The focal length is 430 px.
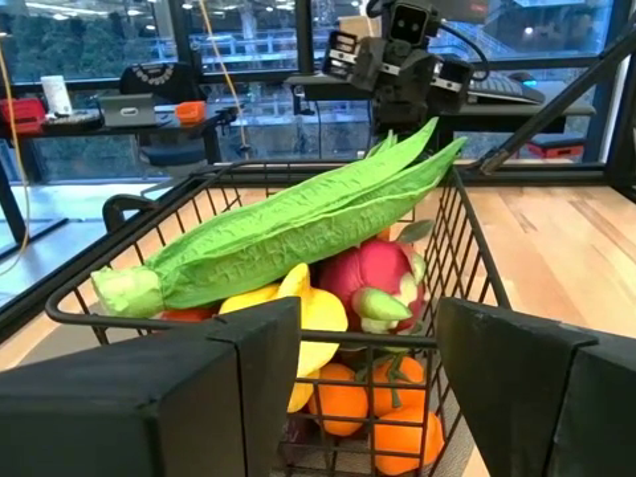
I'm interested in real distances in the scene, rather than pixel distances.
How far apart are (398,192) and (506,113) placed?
793 millimetres

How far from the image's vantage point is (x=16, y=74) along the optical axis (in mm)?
3150

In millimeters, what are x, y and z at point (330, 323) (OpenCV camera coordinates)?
(8, 52, 260)

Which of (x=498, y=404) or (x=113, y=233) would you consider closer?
(x=498, y=404)

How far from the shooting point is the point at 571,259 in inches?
20.19

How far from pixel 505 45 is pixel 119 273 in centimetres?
295.3

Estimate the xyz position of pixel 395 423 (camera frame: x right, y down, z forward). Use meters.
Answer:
(0.043, 0.102, 0.234)

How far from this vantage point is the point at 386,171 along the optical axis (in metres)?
0.341

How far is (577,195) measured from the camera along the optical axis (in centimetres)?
72.0

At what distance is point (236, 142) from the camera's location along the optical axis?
3.135m

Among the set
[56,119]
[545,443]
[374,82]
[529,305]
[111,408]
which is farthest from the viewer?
[56,119]

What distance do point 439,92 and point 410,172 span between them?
29.2 centimetres

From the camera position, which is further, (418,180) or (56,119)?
(56,119)

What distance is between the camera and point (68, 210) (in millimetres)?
3243

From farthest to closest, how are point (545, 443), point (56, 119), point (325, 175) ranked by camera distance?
point (56, 119)
point (325, 175)
point (545, 443)

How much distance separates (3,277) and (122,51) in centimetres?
167.9

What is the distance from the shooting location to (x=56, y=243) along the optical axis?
2949mm

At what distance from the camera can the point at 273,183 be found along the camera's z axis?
0.848 metres

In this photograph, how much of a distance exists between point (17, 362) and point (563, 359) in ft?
1.497

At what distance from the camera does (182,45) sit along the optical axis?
2.977 metres

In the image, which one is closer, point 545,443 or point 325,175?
point 545,443

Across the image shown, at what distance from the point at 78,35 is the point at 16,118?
1163 mm

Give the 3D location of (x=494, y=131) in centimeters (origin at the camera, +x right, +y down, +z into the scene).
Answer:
(42.5, -25.6, 101.4)
